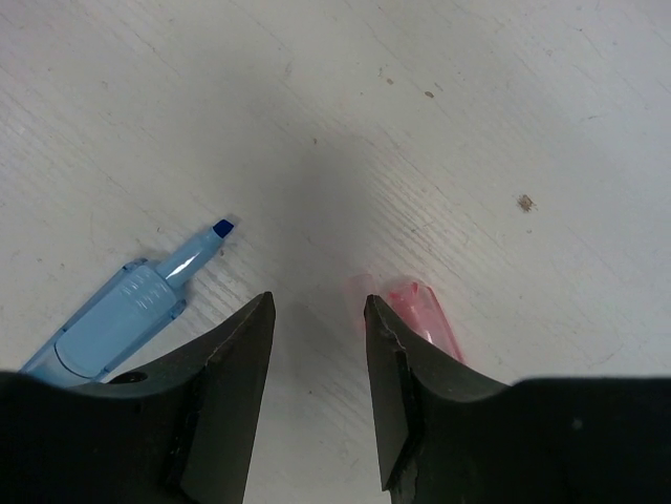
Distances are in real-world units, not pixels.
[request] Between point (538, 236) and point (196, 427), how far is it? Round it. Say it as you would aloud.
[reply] Fourteen centimetres.
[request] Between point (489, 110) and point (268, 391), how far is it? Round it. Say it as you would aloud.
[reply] Fourteen centimetres.
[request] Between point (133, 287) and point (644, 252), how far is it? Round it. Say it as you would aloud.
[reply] Twenty centimetres.
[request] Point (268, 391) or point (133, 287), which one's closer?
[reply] Point (133, 287).
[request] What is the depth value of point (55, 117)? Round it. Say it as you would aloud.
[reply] Fifteen centimetres.
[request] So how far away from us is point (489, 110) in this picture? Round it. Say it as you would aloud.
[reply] Fifteen centimetres.
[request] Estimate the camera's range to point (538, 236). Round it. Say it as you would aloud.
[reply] Sixteen centimetres.
